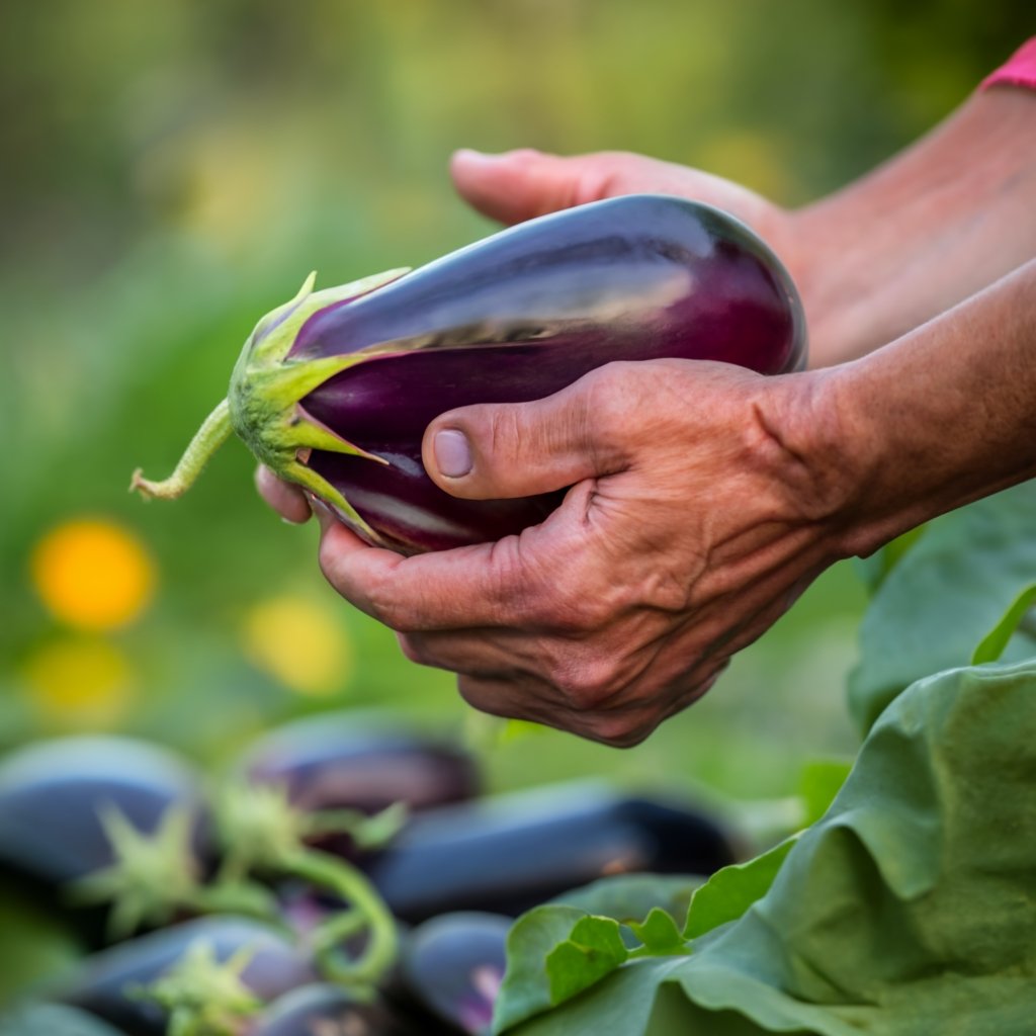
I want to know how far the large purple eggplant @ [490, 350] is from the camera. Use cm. The depth is 67.2 centimeters.
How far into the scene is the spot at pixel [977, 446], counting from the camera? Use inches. Depth: 25.7 inches.
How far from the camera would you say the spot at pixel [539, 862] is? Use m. Approximately 0.988 meters.
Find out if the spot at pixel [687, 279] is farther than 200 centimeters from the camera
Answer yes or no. No.
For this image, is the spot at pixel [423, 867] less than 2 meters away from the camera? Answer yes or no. Yes.
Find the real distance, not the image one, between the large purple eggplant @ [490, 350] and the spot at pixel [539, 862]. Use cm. That's roughly 36.6 centimeters.
